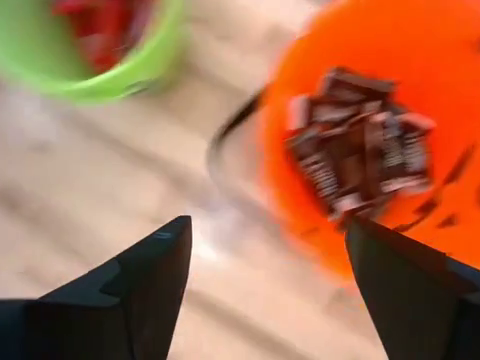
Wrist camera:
side offset the orange bucket seen at (x=448, y=119): 6.1 inches right
the green bucket seen at (x=78, y=60) left-right relation to gripper: left
up-down alignment to the green bucket seen at (x=78, y=60), tool frame: 2.1 inches up
